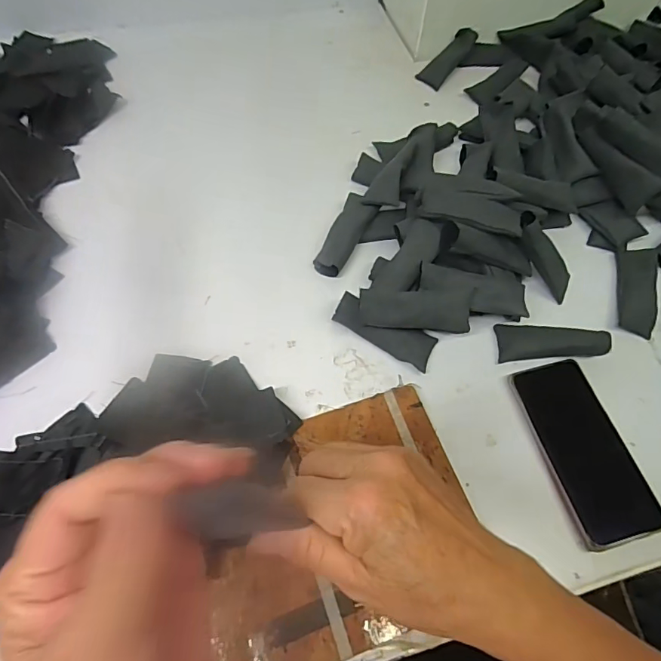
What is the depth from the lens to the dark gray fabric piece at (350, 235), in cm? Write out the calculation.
Edge pixels: (362, 197), (318, 272)
Real span parallel to the image plane ≈ 9.7 cm
Apparent span = √((362 − 318)² + (272 − 197)²) = 87 px
Focal length ≈ 450 px
Depth = focal length × real span / apparent span = 450 × 9.7 / 87 = 50.2 cm
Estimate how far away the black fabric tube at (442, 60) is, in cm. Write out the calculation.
Edge pixels: (471, 29), (425, 84)
Real span parallel to the image plane ≈ 10.6 cm
Apparent span = √((471 − 425)² + (84 − 29)²) = 72 px
Depth = focal length × real span / apparent span = 450 × 10.6 / 72 = 66.2 cm
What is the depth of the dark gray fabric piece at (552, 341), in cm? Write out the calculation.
Edge pixels: (497, 343), (611, 343)
Real span parallel to the image plane ≈ 11.4 cm
Apparent span = 611 − 497 = 114 px
Depth = focal length × real span / apparent span = 450 × 11.4 / 114 = 45.0 cm
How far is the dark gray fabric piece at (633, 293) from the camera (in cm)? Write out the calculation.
Edge pixels: (644, 249), (644, 339)
Real span parallel to the image plane ≈ 9.7 cm
Apparent span = 339 − 249 = 90 px
Depth = focal length × real span / apparent span = 450 × 9.7 / 90 = 48.5 cm
